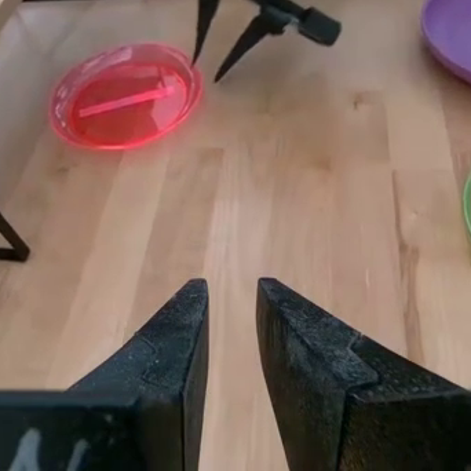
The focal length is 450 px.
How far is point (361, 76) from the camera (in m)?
0.428
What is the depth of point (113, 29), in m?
0.539
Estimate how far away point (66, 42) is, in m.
0.539
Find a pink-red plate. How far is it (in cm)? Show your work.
Position in the image: (126, 98)
Edge pixels: (52, 125), (198, 70)
Size in pixels = sqrt((198 - 52)^2 + (125 - 70)^2) = 156 px
Real size: about 16.0 cm
Distance = focal length * real size / size in pixels = 450 * 16.0 / 156 = 46.2 cm
